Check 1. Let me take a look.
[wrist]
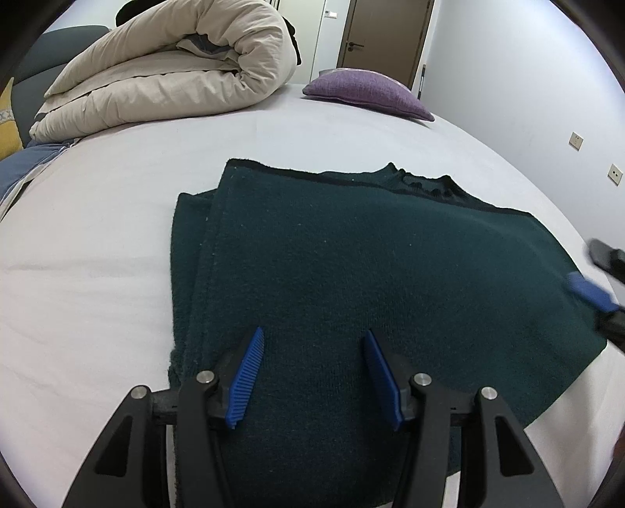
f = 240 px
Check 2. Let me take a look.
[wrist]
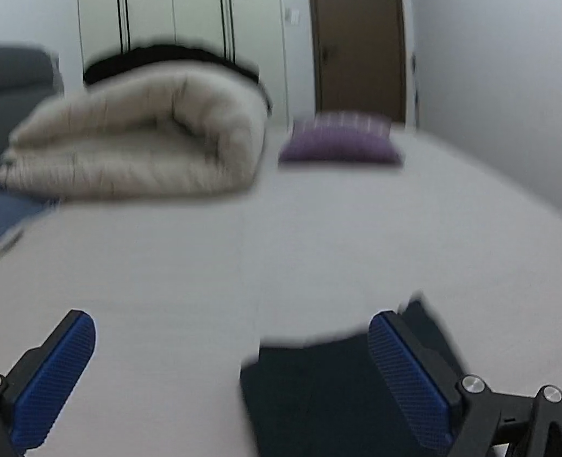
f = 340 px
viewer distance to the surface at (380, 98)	3.037 m
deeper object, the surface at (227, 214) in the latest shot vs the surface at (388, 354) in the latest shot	the surface at (227, 214) in the latest shot
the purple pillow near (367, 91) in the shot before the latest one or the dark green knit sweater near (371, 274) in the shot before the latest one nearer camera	the dark green knit sweater
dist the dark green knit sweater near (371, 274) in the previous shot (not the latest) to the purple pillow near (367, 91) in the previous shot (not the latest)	0.725 m
